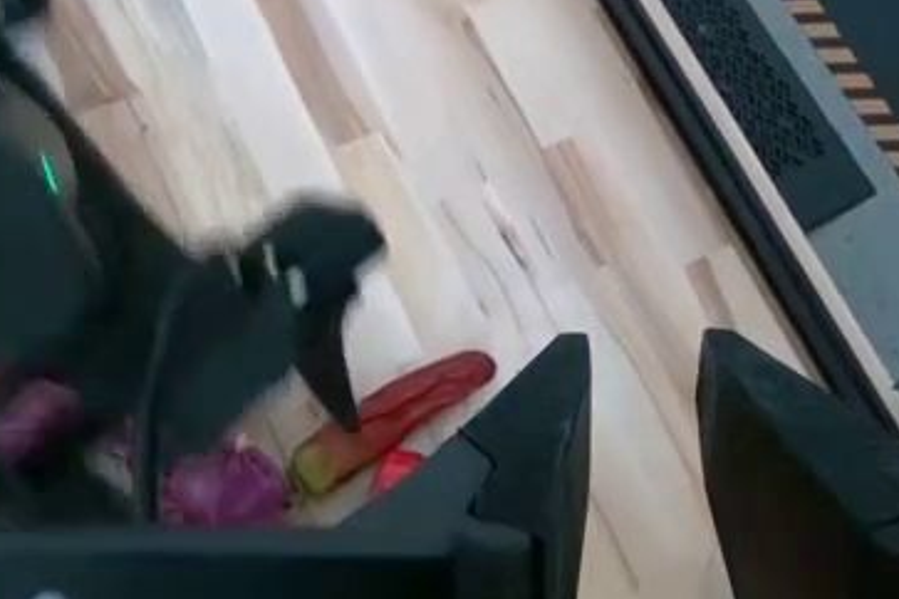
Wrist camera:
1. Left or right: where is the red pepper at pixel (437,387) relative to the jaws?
left
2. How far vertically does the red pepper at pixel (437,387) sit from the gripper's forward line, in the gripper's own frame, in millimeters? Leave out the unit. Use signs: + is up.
-199
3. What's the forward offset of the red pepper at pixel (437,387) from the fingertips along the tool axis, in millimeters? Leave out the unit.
316
